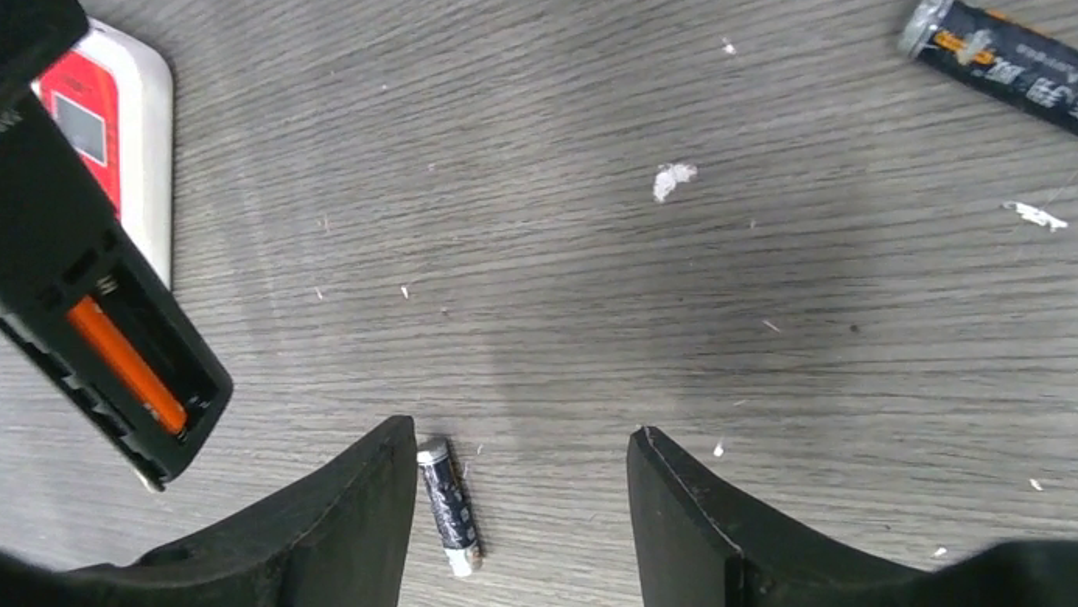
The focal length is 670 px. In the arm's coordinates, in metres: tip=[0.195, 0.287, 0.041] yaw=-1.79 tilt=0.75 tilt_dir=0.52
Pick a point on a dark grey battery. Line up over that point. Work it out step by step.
Dark grey battery: pixel (1018, 66)
Going straight down, the gripper lands at: (582, 398)
Error right in the picture ≈ 0.077 m
Error up in the picture ≈ 0.076 m
Picture right, in the arm's axes = (cos(yaw), sin(yaw)) = (cos(-1.79), sin(-1.79)) = (-0.217, -0.976)
Picture up, in the arm's axes = (-sin(yaw), cos(yaw)) = (0.976, -0.217)
Move = error right × picture right + error up × picture up = 0.077 × (-0.217, -0.976) + 0.076 × (0.976, -0.217) = (0.057, -0.092) m
Target = tip + move = (0.195, 0.287) + (0.057, -0.092) = (0.252, 0.195) m
Distance to move = √(0.057² + (-0.092)²) = 0.108 m
Already lined up (within 0.02 m)? 0.108 ≥ 0.02, so no
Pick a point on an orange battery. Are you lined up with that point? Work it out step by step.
Orange battery: pixel (87, 319)
Going straight down, the gripper lands at: (582, 398)
Error right in the picture ≈ -0.084 m
Error up in the picture ≈ 0.025 m
Picture right, in the arm's axes = (cos(yaw), sin(yaw)) = (cos(-1.79), sin(-1.79)) = (-0.217, -0.976)
Picture up, in the arm's axes = (-sin(yaw), cos(yaw)) = (0.976, -0.217)
Move = error right × picture right + error up × picture up = -0.084 × (-0.217, -0.976) + 0.025 × (0.976, -0.217) = (0.043, 0.077) m
Target = tip + move = (0.195, 0.287) + (0.043, 0.077) = (0.238, 0.364) m
Distance to move = √(0.043² + 0.077²) = 0.088 m
Lined up (within 0.02 m)? 0.088 ≥ 0.02, so no
